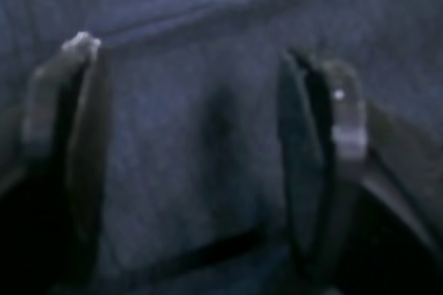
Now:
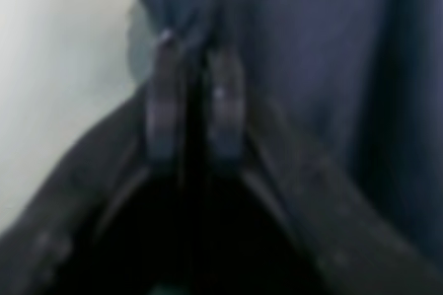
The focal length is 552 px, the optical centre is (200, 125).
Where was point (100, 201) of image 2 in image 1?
on the gripper
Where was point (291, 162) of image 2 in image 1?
on the gripper
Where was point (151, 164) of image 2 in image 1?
on the gripper
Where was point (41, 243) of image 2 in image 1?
on the gripper
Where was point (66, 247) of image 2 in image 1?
on the gripper
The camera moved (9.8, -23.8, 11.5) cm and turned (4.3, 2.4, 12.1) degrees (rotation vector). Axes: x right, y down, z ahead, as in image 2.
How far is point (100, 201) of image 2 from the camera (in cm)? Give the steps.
In image 1: it moves with the camera, so can't triangulate
Depth ≈ 7.9 cm
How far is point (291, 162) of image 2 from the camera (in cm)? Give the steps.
In image 1: it moves with the camera, so can't triangulate
Depth ≈ 8.4 cm
